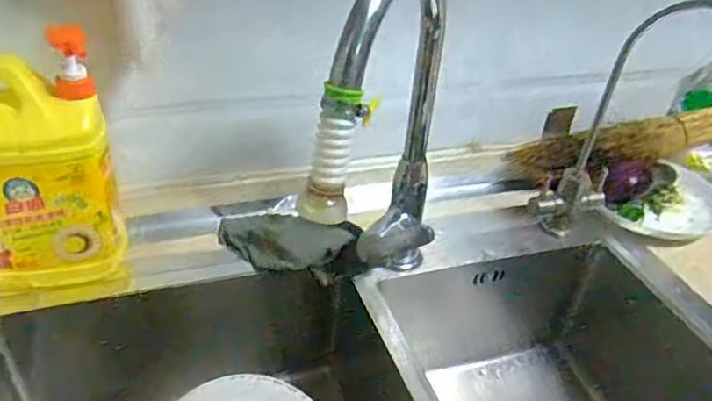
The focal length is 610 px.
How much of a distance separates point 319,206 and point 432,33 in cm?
21.8

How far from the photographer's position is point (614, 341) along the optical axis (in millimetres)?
783

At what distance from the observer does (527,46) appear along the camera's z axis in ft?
2.85

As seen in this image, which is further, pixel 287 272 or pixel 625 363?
pixel 625 363

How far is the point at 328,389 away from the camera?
655 mm

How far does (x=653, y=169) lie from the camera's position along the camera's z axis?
35.05 inches

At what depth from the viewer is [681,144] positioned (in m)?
0.92

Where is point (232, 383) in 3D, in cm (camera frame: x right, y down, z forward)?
(-13.2, 19.5, 63.4)

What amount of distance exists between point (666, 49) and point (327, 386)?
29.00 inches

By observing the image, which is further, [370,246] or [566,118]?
[566,118]

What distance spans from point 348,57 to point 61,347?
0.52 m

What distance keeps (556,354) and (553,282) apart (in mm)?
106

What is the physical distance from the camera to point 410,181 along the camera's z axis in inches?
26.48

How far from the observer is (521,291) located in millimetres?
897

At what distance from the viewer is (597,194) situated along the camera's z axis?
31.03 inches

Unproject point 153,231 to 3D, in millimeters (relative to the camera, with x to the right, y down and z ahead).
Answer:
(-258, 40, 763)

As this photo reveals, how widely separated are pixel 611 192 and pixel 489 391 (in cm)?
32.0

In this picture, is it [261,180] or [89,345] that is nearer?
[89,345]

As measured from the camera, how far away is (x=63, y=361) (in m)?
0.71

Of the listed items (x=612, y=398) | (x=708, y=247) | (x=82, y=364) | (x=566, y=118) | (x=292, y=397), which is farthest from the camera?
(x=708, y=247)

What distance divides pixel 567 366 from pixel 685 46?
51.3cm

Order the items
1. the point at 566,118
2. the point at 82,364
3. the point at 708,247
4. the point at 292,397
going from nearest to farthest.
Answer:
the point at 292,397 < the point at 82,364 < the point at 566,118 < the point at 708,247

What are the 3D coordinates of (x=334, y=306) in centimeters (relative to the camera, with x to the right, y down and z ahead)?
(-2.4, 12.0, 67.9)
